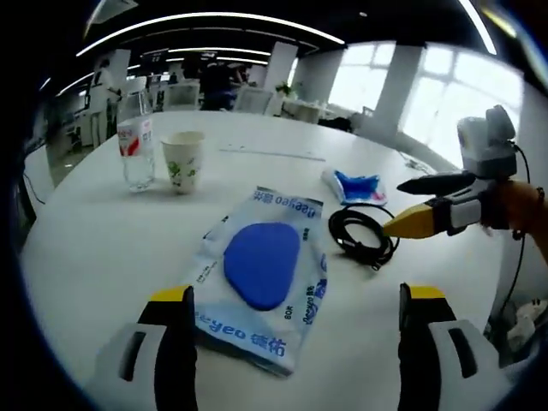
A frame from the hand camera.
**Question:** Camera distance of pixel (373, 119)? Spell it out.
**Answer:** one hundred thirty centimetres

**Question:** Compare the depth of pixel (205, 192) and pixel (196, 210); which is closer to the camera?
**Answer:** pixel (196, 210)

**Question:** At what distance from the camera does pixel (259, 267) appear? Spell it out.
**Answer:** seventeen centimetres

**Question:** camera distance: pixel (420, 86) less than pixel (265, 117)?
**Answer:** no

